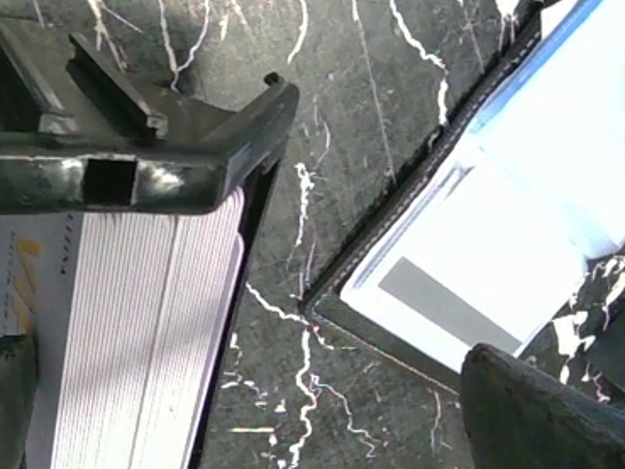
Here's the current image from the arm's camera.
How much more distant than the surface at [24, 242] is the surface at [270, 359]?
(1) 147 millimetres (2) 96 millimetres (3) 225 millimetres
(2) 96 millimetres
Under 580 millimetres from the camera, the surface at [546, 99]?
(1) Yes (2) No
(1) Yes
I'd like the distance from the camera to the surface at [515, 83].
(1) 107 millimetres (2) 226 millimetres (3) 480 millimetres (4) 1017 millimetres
(2) 226 millimetres
